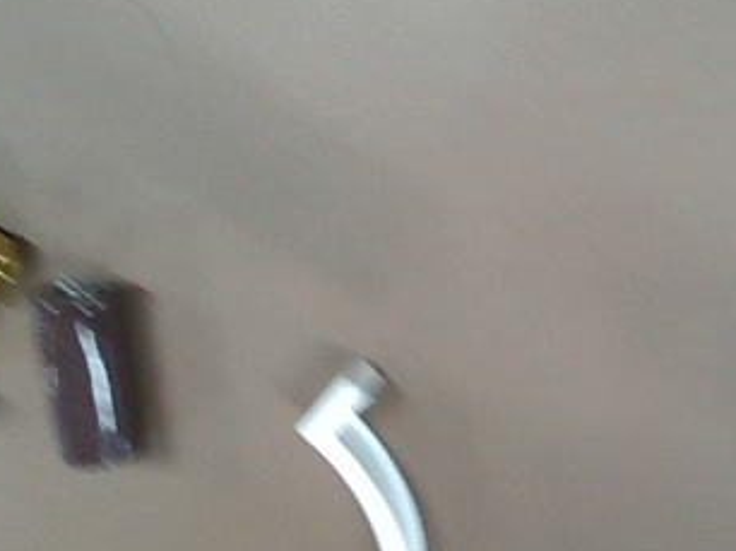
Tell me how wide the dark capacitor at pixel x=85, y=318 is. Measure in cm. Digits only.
3.1
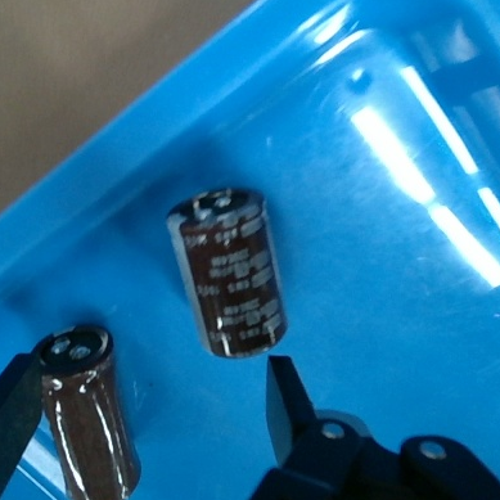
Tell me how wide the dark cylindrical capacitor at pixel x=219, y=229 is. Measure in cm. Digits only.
2.8
